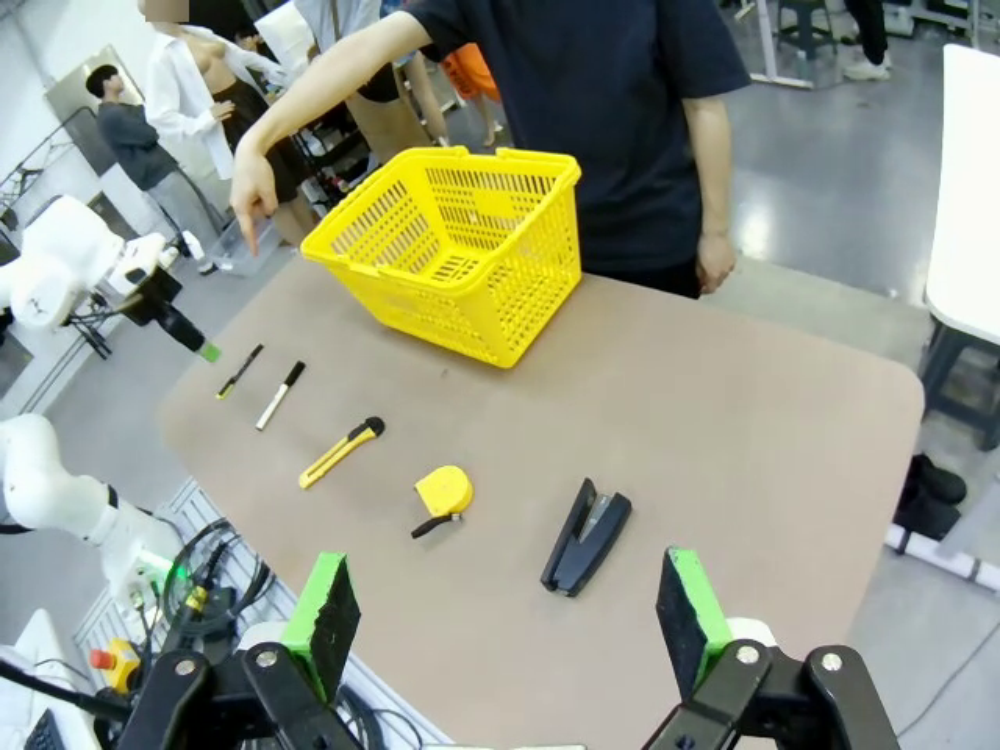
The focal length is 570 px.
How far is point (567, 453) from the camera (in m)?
0.638
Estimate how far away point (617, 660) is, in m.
0.480
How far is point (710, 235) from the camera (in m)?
0.884
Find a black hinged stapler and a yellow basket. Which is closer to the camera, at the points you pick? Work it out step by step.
Black hinged stapler: at (596, 522), depth ≈ 55.9 cm
Yellow basket: at (457, 246), depth ≈ 94.1 cm
Compare the depths: 55.9 < 94.1
Closer: black hinged stapler
